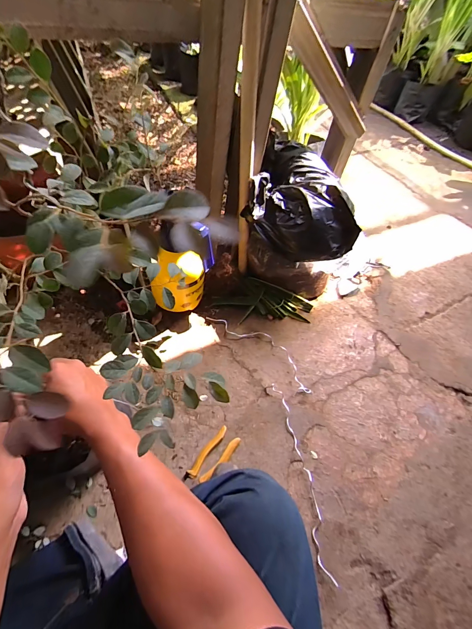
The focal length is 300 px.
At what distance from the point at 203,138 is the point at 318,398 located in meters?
0.59

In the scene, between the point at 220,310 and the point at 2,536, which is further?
the point at 220,310

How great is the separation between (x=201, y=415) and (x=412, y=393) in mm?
488

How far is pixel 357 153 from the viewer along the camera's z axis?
4.522 feet

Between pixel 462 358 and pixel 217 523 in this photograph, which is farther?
pixel 462 358

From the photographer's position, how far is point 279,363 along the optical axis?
726 mm

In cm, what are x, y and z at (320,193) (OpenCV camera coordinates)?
(17.2, -24.5, 60.8)

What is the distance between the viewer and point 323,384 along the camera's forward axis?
69.5 centimetres

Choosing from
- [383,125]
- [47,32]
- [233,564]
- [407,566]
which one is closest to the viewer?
[233,564]

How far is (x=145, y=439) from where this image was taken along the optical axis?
0.26 meters

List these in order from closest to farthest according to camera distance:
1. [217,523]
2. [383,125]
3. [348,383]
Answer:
[217,523]
[348,383]
[383,125]

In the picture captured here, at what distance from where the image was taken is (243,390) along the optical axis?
66.7 cm

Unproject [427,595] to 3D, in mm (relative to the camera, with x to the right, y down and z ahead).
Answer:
(307, 451, 481)

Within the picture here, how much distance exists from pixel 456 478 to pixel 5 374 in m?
0.76

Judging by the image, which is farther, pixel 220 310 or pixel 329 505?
pixel 220 310

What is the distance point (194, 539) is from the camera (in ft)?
0.95

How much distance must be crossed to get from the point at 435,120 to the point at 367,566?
6.576 feet

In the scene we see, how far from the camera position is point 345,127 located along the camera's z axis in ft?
2.30

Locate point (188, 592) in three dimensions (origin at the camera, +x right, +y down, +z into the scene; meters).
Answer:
(-0.042, 0.248, 0.267)

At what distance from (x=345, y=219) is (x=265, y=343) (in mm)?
336

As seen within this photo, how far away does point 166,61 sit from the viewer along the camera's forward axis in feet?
5.39

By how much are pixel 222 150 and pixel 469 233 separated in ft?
3.15

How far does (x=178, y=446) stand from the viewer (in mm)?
599
